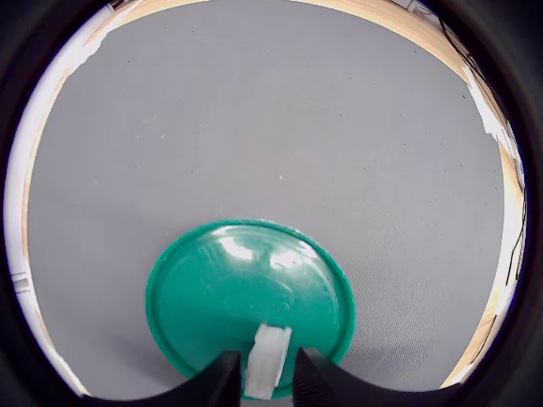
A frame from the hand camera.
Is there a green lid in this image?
yes
